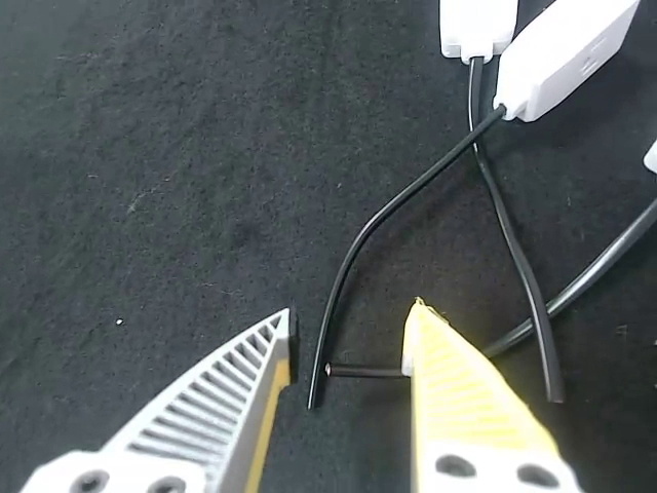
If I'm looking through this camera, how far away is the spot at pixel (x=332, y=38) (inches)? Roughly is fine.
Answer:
Roughly 8in
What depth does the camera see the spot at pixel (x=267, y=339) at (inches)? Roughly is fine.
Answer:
Roughly 5in
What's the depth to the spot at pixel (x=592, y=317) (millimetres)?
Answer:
Roughly 150mm
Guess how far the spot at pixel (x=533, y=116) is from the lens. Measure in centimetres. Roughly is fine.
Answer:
Roughly 17cm
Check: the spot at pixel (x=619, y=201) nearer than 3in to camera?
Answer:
Nope
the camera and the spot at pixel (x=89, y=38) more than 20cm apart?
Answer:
Yep
